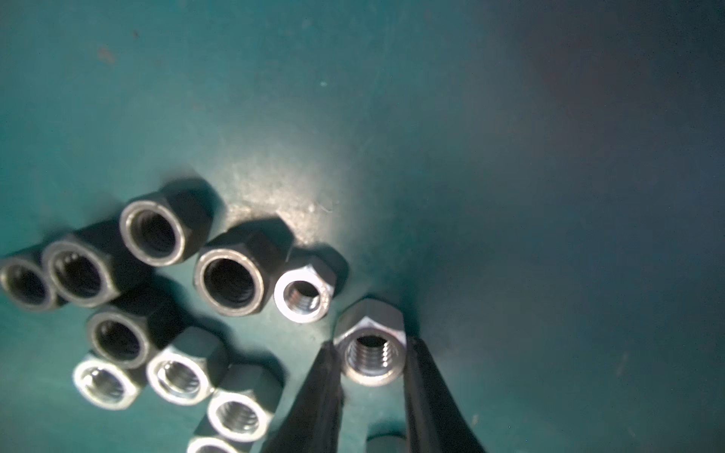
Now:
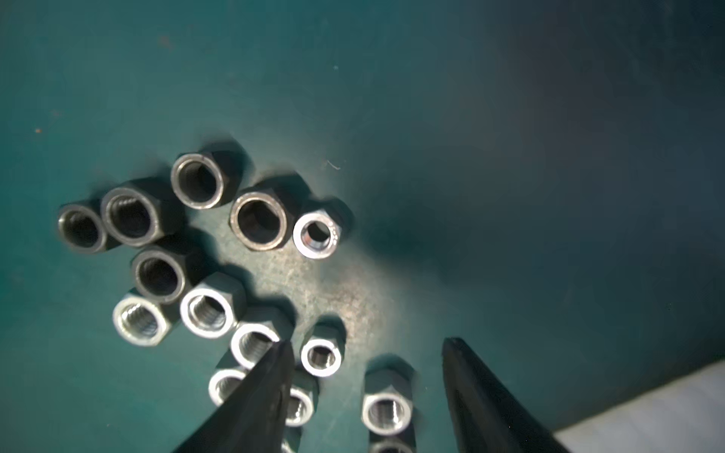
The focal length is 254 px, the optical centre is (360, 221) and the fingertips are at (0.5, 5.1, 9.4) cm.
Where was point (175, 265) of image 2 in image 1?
[135, 329]
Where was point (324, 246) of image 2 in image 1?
[313, 308]
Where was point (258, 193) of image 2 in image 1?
[226, 250]
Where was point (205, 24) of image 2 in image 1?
[153, 30]
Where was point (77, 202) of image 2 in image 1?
[21, 254]
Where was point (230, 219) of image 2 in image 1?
[195, 280]
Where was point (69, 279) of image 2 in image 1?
[33, 328]
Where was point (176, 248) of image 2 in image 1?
[136, 306]
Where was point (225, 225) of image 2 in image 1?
[191, 284]
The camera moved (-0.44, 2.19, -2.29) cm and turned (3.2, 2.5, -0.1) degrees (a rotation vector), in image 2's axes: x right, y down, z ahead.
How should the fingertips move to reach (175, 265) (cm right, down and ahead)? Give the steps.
In image 1: (135, 329)
Lens distortion: small
With the camera's turn undone = (135, 329) rotated by (-3.2, -2.5, 0.1) degrees = (108, 351)
Shift in y = 351 - 265 = 86 px
Pixels from centre = 351 - 221 = 130 px
Depth = (focal length * move down - pixels from centre * move ahead) / shift = (254 * 2.19 - 130 * (-2.29)) / 86 = (556.26 - (-297.7)) / 86 = 853.96 / 86 = 9.9 cm
Right of the camera = (x - centre x) * depth / focal length = (175 - 360) * 9.9 / 254 = -7.2 cm
Down from the camera = (y - centre y) * depth / focal length = (265 - 221) * 9.9 / 254 = 1.7 cm
Offset = (right, down, depth) - fingertips = (-7.2, 1.7, 9.9) - (0.5, 5.1, 9.4) = (-7.7, -3.4, 0.5) cm
Is that point where the fingertips would close? no
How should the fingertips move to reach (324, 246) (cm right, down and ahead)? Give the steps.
In image 1: (313, 308)
Lens distortion: small
With the camera's turn undone = (313, 308) rotated by (-3.2, -2.5, 0.1) degrees = (300, 325)
Shift in y = 325 - 246 = 79 px
Pixels from centre = 325 - 221 = 104 px
Depth = (focal length * move down - pixels from centre * move ahead) / shift = (254 * 2.19 - 104 * (-2.29)) / 79 = (556.26 - (-238.16)) / 79 = 794.42 / 79 = 10.1 cm
Right of the camera = (x - centre x) * depth / focal length = (324 - 360) * 10.1 / 254 = -1.4 cm
Down from the camera = (y - centre y) * depth / focal length = (246 - 221) * 10.1 / 254 = 1.0 cm
Offset = (right, down, depth) - fingertips = (-1.4, 1.0, 10.1) - (0.5, 5.1, 9.4) = (-1.9, -4.1, 0.7) cm
Is that point where the fingertips would close? no
